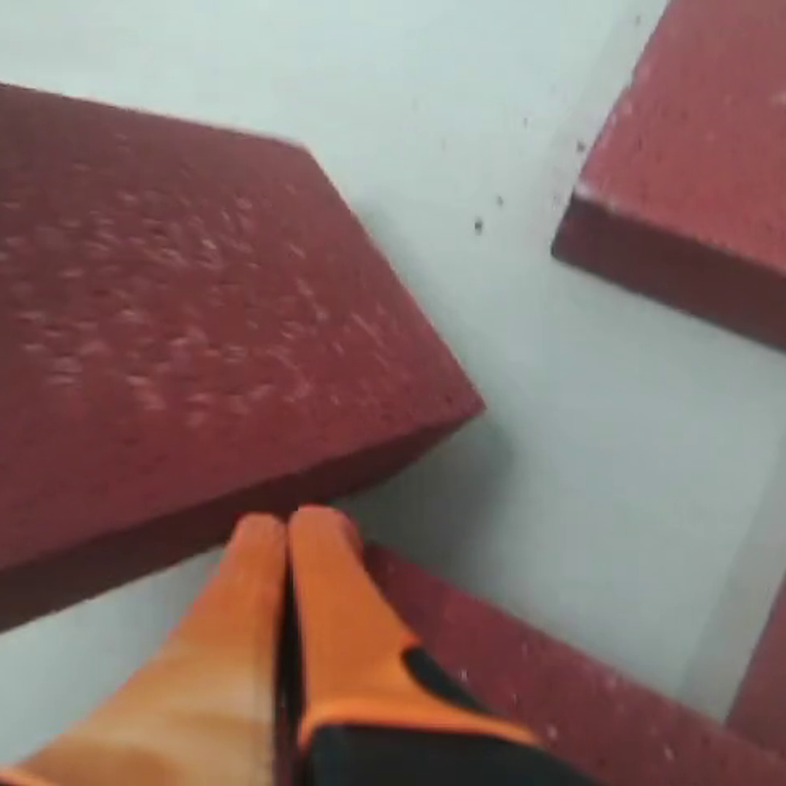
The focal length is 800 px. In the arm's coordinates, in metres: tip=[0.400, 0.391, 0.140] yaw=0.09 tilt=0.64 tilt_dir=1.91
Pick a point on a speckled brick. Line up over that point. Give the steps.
Speckled brick: pixel (696, 208)
Where the gripper would land: (367, 573)
Offset right in the image ≈ 0.100 m
Offset up in the image ≈ 0.105 m
Image right, in the arm's axes = (cos(yaw), sin(yaw)) = (cos(0.09), sin(0.09)) = (0.996, 0.090)
Image up, in the arm's axes = (-sin(yaw), cos(yaw)) = (-0.090, 0.996)
Move = offset right × image right + offset up × image up = 0.100 × (0.996, 0.090) + 0.105 × (-0.090, 0.996) = (0.090, 0.114) m
Goal = tip + move = (0.400, 0.391) + (0.090, 0.114) = (0.490, 0.505) m
Distance to move = √(0.090² + 0.114²) = 0.145 m
Lined up before the move (within 0.02 m)? 0.145 ≥ 0.02, so no
